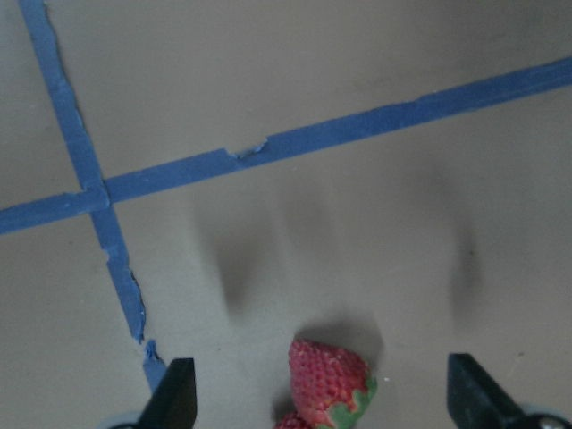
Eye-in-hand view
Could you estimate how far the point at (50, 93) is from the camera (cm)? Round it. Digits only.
16
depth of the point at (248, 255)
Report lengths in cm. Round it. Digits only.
17
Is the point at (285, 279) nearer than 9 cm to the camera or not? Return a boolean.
false
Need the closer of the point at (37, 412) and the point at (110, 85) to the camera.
point at (110, 85)
